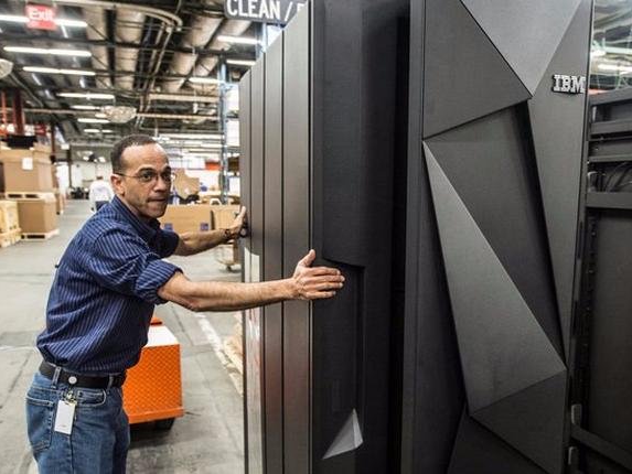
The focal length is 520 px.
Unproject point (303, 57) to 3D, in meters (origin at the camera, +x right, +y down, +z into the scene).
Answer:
(-0.03, -0.47, 1.38)

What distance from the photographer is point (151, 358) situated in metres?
3.90

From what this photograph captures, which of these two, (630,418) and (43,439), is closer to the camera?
(43,439)

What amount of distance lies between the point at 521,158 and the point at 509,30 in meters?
0.32

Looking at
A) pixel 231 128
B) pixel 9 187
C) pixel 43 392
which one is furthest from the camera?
pixel 9 187

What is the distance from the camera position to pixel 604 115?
9.32ft

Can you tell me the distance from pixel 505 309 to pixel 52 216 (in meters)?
16.9

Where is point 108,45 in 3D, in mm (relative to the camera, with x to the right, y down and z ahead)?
(-4866, -4525, 12778)

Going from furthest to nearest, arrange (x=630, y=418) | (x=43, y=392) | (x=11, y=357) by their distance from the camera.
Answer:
(x=11, y=357) > (x=630, y=418) > (x=43, y=392)

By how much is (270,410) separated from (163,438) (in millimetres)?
2314

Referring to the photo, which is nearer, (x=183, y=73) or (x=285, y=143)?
(x=285, y=143)

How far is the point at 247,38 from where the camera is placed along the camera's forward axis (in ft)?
38.3

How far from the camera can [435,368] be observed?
131cm

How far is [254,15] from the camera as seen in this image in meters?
4.96

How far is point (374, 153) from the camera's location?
1.38 metres

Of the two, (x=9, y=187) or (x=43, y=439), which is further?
(x=9, y=187)

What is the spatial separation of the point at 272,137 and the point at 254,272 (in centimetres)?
76

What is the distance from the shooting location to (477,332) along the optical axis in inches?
51.1

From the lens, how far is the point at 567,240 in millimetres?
1357

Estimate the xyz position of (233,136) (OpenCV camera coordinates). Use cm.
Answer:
(-153, -189, 988)

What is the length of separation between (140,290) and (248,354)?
3.05 feet

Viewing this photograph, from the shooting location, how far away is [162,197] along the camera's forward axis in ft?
7.36

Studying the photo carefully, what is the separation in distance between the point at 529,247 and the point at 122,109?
16.6 meters
